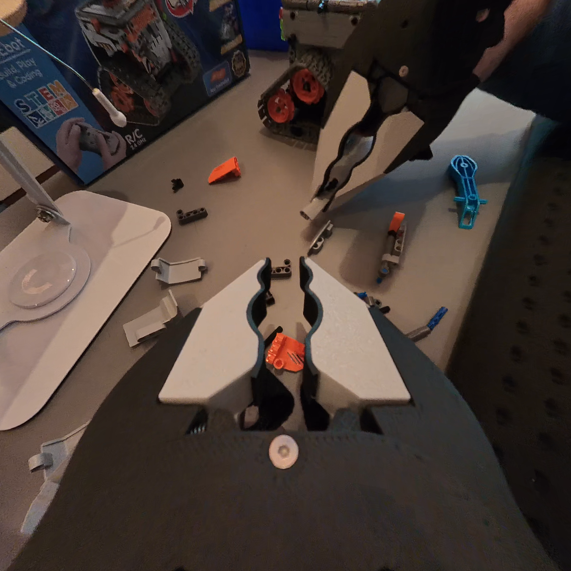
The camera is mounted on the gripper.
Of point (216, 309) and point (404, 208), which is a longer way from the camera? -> point (404, 208)
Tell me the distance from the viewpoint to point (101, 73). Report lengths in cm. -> 26.0 cm
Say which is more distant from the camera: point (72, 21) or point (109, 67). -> point (109, 67)
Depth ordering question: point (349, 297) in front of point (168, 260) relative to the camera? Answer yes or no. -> yes
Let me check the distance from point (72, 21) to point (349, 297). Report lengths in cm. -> 36.6 cm
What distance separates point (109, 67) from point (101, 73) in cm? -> 1.2 cm
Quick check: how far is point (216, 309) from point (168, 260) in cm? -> 17.9 cm
